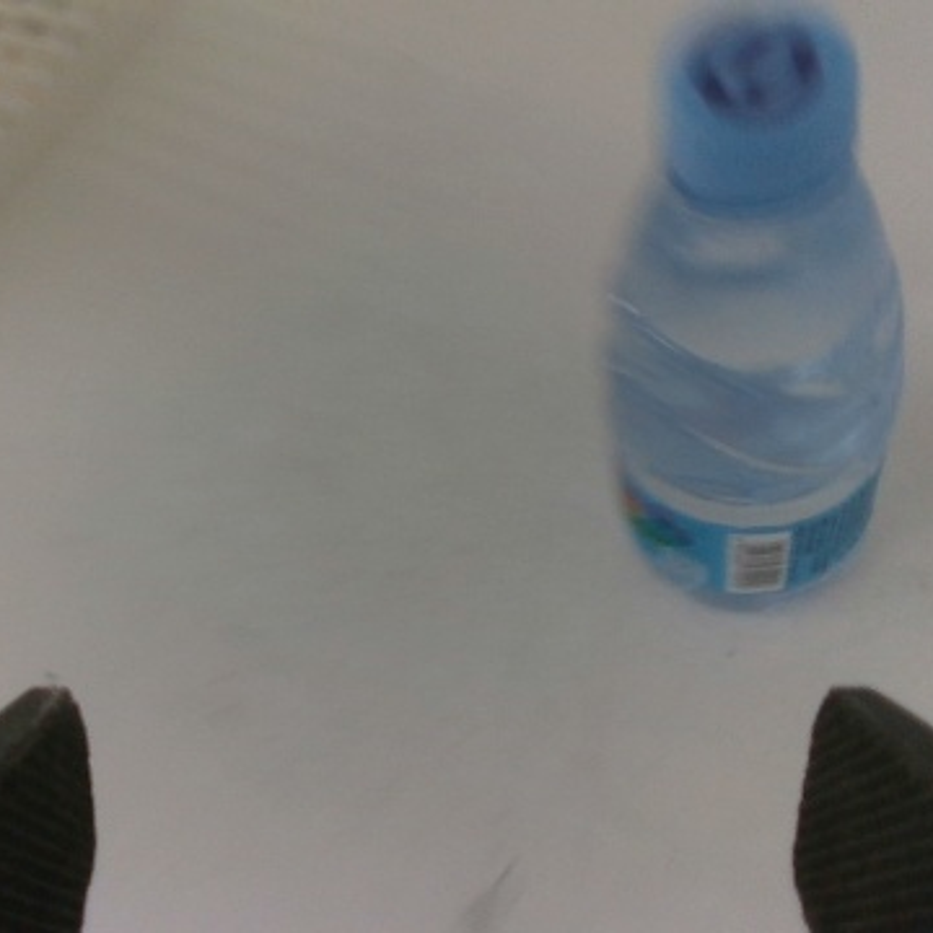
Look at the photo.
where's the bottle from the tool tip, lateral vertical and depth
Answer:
0.064 m to the right, then 0.019 m up, then 0.117 m forward
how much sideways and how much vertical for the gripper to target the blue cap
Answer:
0.054 m to the right, then 0.067 m up
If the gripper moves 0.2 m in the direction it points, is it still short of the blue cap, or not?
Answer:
no
